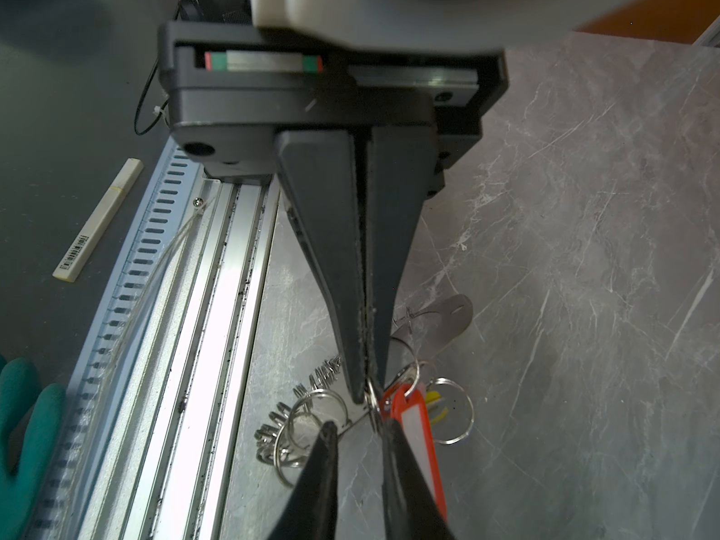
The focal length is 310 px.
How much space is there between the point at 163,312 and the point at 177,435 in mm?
96

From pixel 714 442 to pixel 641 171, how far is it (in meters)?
0.284

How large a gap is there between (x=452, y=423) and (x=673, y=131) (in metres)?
0.490

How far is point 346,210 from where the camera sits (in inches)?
3.37

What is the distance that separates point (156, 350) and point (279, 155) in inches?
9.93

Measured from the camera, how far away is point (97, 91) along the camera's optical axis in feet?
1.195

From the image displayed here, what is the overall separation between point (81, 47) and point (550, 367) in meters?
0.651

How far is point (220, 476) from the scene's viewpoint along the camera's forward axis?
0.232 m

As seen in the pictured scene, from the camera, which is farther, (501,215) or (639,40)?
(639,40)

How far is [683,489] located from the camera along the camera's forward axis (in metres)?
0.249

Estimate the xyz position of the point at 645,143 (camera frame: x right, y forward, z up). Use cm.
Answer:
(38.0, 40.1, 15.8)

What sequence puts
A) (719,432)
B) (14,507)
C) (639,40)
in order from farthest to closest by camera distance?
(639,40) > (719,432) > (14,507)

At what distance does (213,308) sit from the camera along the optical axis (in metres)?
0.278

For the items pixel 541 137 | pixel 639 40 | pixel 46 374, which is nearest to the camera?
pixel 46 374

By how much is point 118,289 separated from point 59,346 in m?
0.057

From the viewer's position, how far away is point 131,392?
0.247 meters

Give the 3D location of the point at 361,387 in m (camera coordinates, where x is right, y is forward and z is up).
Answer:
(0.001, 0.104, -0.037)

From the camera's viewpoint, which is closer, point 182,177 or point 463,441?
point 463,441

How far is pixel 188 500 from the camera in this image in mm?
225

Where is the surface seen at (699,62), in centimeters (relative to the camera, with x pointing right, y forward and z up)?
(55.1, 48.5, 31.6)

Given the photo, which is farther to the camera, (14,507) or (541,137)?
(541,137)

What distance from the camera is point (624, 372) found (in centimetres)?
28.1

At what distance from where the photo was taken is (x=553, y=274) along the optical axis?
315 millimetres
